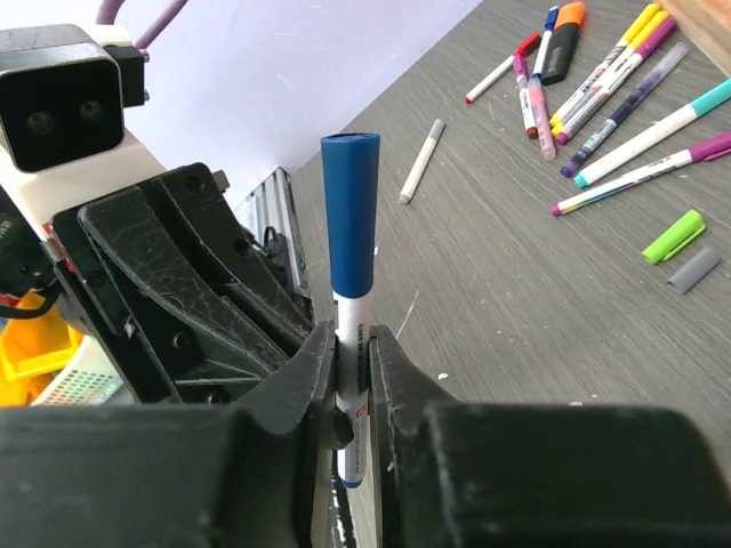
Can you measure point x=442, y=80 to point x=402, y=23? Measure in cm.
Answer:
16.4 cm
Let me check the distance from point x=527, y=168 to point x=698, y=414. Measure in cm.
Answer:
25.6 cm
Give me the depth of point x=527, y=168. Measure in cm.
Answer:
42.4 cm
